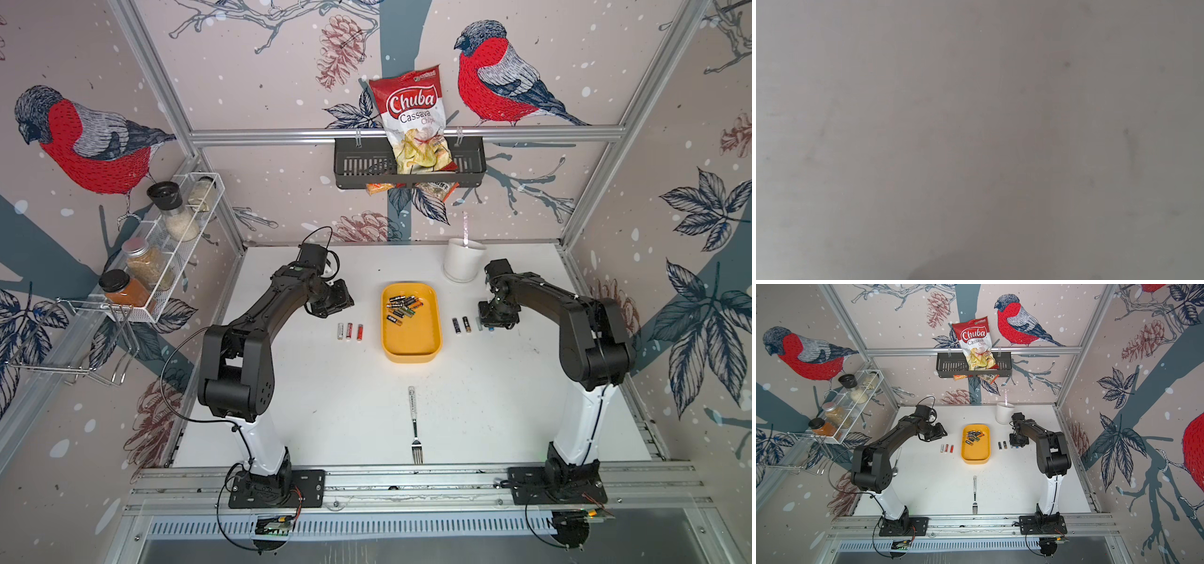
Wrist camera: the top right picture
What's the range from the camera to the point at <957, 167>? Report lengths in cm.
8.3 cm
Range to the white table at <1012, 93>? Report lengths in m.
0.084 m
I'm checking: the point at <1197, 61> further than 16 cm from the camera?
no
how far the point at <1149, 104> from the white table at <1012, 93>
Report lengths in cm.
3.0 cm
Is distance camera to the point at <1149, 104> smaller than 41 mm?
no
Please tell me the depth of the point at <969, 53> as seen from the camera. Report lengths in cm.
8.1 cm
